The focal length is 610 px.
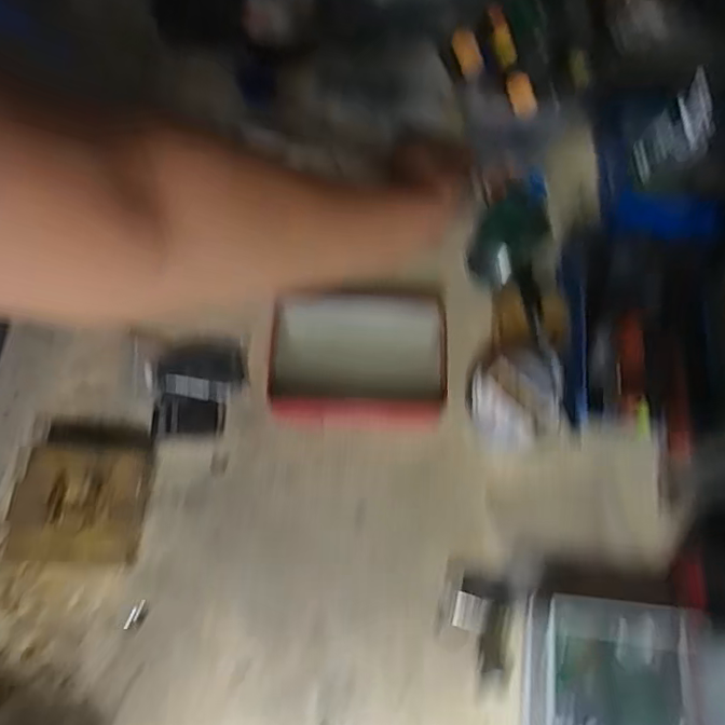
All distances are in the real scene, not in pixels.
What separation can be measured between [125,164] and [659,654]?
1.264 ft

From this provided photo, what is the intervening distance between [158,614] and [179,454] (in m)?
0.11

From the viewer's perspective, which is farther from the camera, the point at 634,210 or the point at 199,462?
the point at 634,210

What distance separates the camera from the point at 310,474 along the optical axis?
44.5cm

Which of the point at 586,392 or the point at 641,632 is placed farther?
the point at 586,392

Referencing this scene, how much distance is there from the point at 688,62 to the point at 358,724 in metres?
0.56

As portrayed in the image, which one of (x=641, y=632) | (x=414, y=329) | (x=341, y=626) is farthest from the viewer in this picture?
(x=414, y=329)

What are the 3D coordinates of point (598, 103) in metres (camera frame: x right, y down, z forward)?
(0.201, -0.221, 0.518)

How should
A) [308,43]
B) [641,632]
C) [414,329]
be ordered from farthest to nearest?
[308,43], [414,329], [641,632]

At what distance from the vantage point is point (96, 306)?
239 mm

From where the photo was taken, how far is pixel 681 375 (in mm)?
435

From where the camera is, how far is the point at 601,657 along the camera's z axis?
374 millimetres

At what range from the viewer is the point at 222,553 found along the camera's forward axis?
42.5cm

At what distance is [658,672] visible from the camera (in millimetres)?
359

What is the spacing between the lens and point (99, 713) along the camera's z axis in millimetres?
385

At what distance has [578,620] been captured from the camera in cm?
37.9

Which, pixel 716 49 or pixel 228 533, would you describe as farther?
pixel 716 49

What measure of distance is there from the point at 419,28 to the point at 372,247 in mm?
240

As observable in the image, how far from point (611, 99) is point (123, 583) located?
0.54m

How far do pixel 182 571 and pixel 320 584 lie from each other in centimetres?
9.5

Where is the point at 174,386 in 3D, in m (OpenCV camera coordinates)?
(-0.138, 0.018, 0.445)

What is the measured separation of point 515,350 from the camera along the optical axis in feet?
1.51

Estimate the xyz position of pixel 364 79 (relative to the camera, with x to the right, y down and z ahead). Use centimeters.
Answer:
(0.2, -27.1, 58.1)
